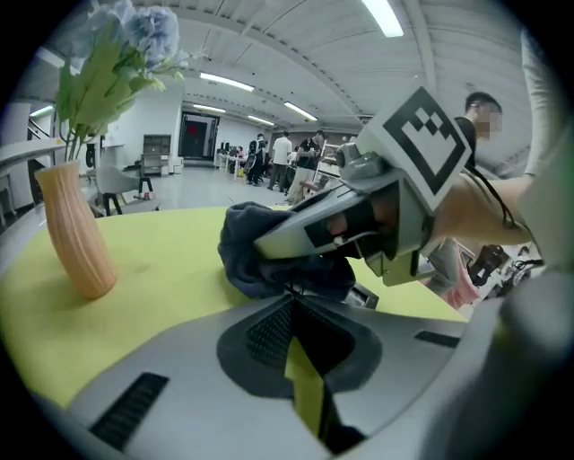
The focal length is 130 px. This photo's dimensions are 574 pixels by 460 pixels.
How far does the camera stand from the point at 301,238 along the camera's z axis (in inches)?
4.57

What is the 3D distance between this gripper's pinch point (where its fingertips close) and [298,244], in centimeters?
4.0

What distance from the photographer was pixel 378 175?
9.7 centimetres

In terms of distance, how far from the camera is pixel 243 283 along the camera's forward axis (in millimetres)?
135

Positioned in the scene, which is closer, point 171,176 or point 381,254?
point 381,254

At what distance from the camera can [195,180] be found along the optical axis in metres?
3.399

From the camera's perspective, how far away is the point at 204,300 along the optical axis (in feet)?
0.367

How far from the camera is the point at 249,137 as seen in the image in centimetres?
512.3

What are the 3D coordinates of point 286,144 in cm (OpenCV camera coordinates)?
(-5.9, -231.3, 334.8)

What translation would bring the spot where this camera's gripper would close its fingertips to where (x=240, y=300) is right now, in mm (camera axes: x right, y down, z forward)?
(-61, 27, 25)

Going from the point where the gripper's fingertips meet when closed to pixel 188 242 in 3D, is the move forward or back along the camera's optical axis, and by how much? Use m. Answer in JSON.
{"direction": "forward", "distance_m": 0.068}

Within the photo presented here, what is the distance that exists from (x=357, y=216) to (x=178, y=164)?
5.671 m

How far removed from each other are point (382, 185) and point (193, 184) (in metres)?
4.030

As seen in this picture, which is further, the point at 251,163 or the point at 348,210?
the point at 251,163

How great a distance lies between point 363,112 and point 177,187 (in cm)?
516.0

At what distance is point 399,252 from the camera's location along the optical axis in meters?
0.098

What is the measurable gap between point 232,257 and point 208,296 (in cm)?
4.8

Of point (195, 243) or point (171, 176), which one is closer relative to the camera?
point (195, 243)

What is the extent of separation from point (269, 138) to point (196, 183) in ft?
12.331

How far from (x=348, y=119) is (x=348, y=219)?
5.101 metres

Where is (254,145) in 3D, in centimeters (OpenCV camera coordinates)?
(-102.1, -245.0, 357.7)

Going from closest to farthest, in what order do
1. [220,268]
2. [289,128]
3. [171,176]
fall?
[220,268] < [171,176] < [289,128]

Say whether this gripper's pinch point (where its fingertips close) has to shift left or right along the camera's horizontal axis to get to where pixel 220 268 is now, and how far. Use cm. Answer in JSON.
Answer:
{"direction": "left", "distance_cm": 9.4}

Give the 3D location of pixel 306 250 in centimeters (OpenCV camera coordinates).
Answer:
(1.6, 1.9, 12.0)

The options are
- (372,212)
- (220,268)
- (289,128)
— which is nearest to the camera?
(372,212)

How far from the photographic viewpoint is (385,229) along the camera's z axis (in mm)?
103

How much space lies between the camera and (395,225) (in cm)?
9.6
